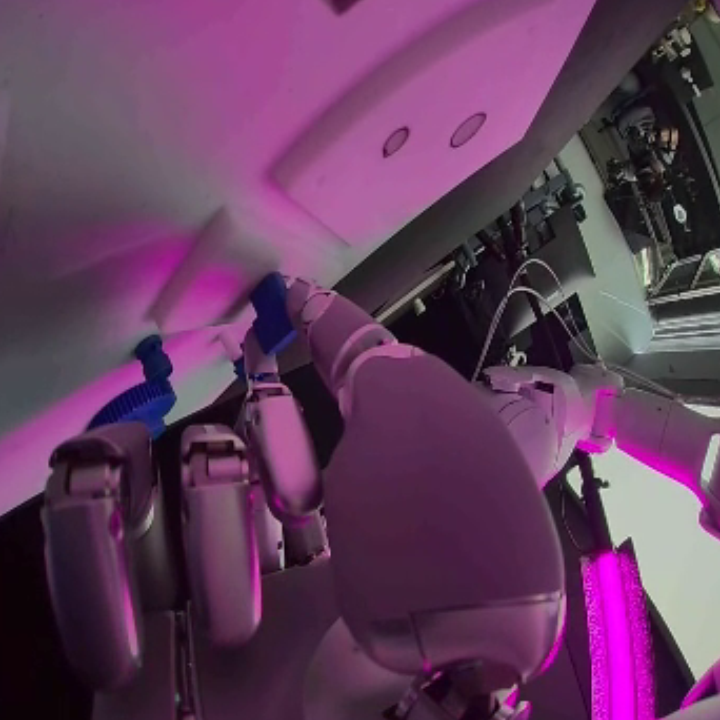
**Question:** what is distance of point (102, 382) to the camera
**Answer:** 9.8 cm

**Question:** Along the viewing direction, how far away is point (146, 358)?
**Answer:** 10.5 cm

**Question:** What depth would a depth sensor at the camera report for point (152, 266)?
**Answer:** 7.6 cm

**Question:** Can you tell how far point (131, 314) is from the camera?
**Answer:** 8.4 cm

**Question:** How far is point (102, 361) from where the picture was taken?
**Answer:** 8.8 cm

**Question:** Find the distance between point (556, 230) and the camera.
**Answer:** 117.5 cm

